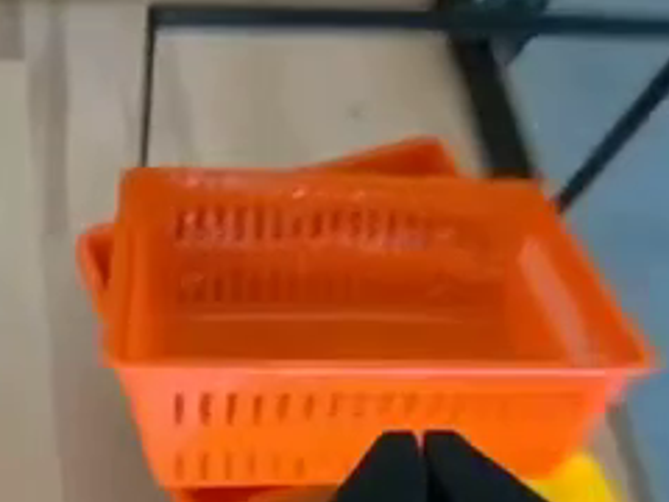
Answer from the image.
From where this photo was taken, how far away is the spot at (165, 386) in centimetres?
26.2

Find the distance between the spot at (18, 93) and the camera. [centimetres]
47.8

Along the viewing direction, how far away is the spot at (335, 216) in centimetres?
34.9

